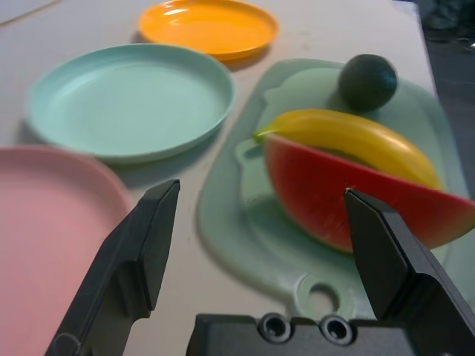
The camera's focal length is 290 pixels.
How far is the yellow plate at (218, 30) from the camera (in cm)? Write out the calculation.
Physical size ≈ 18.8 cm
Endpoints: (139, 30), (277, 30)
Apparent size = 277 - 139 = 138 px
Depth = focal length * physical size / apparent size = 290 * 18.8 / 138 = 39.5 cm
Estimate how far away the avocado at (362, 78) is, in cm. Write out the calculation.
Physical size ≈ 5.8 cm
Endpoints: (347, 62), (386, 102)
Apparent size = sqrt((386 - 347)^2 + (102 - 62)^2) = 56 px
Depth = focal length * physical size / apparent size = 290 * 5.8 / 56 = 30.0 cm
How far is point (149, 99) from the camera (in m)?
0.294
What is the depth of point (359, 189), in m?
0.161
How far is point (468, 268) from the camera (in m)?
0.191
